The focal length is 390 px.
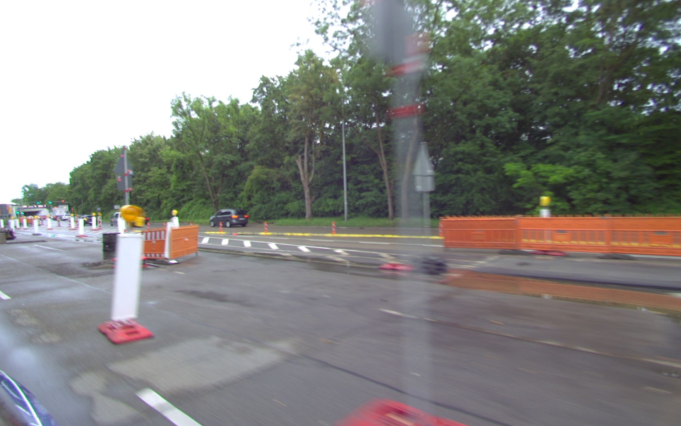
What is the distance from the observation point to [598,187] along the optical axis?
2045cm

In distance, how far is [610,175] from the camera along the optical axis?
20.8 metres

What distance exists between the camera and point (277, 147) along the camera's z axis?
48619mm

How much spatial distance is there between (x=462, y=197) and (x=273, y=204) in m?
19.9

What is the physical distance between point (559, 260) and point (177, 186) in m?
53.1

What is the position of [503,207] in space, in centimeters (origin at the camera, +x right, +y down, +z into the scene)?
(1027, -34, 2453)

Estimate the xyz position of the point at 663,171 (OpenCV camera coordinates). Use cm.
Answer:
(1674, -210, 2038)

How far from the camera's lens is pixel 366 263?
36.1 ft

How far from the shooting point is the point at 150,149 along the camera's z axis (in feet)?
203

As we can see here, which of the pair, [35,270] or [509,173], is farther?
[509,173]

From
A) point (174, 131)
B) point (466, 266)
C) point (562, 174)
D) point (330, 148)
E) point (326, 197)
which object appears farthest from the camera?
point (174, 131)

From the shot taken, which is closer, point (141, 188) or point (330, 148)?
point (330, 148)

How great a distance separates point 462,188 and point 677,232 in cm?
1581

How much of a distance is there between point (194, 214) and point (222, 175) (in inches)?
236

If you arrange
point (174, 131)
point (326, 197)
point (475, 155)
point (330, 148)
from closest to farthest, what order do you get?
point (475, 155) < point (326, 197) < point (330, 148) < point (174, 131)

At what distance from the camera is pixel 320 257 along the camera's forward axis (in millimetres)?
12672

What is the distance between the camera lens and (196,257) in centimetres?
1367

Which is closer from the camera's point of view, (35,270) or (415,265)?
(415,265)

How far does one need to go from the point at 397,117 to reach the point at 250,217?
3422 centimetres

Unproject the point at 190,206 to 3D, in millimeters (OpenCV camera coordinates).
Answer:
(-20474, -861, 51859)

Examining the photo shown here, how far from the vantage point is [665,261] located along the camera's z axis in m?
9.39

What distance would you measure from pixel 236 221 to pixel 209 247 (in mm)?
17938

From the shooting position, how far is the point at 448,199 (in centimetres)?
2419
